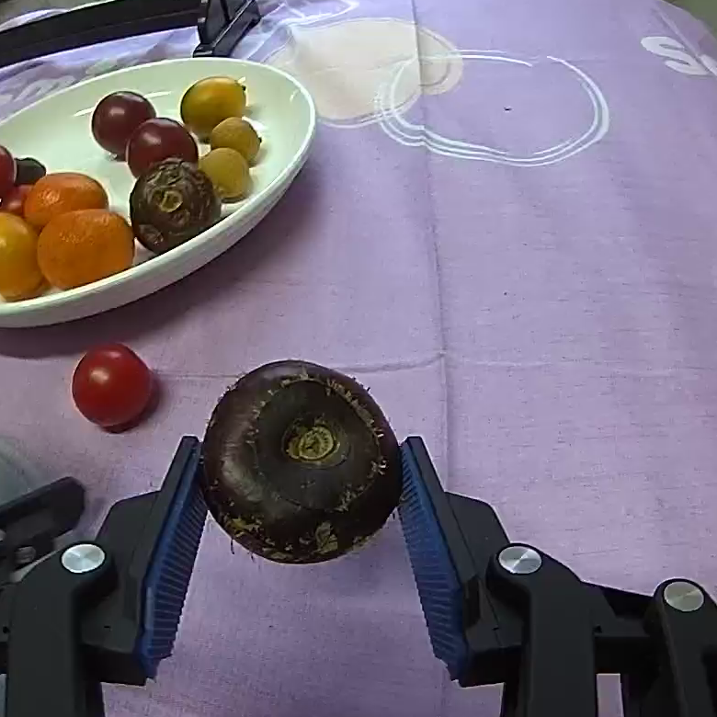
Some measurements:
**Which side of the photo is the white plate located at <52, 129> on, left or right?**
left

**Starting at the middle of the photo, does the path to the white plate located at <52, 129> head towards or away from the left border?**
towards

